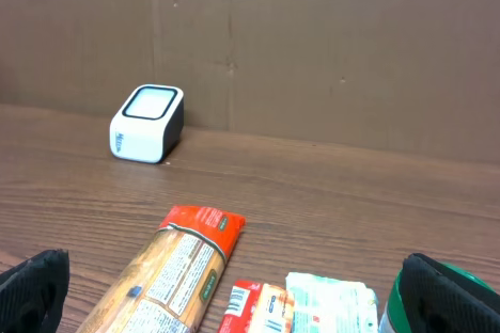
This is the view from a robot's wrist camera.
[request] I need to line up with the packets near (330, 304). How far sideways in inches? A rough figure will do.
[reply] right 3 inches
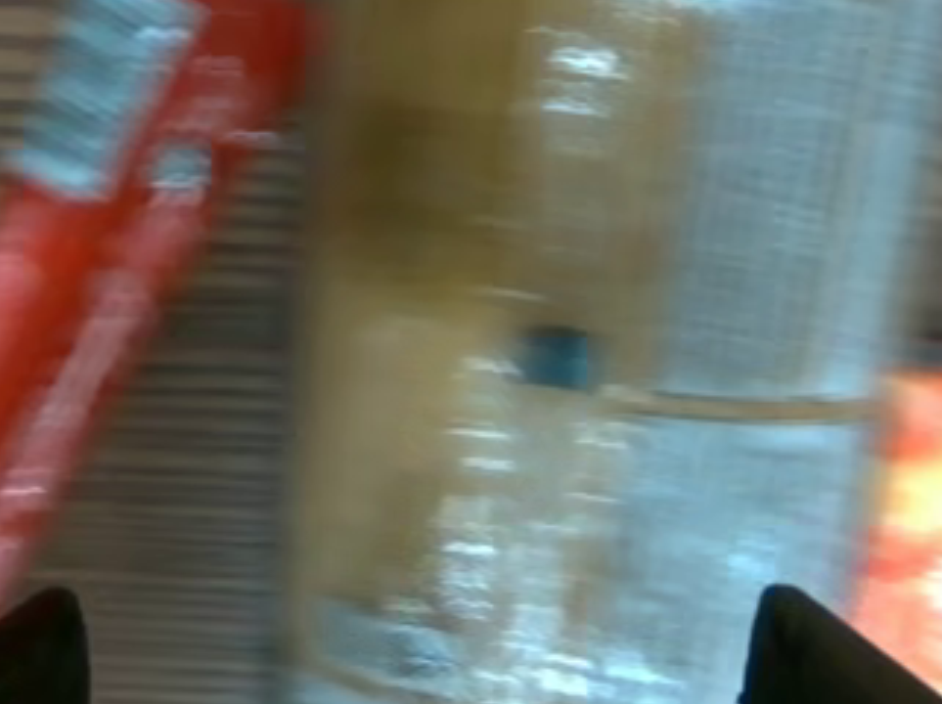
[request] I need to line up with the red packet near (33, 332). How far sideways in inches? A rough figure will do.
[reply] left 2 inches
